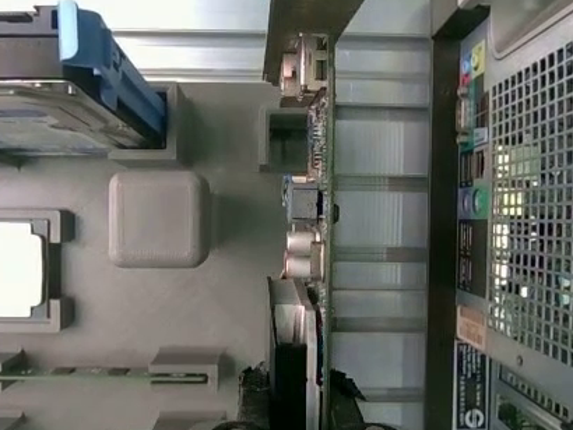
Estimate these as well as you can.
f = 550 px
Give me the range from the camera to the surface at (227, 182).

303 mm

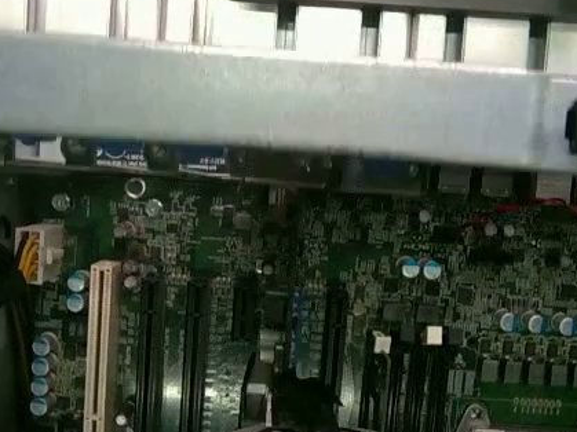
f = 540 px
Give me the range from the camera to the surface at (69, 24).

255 mm

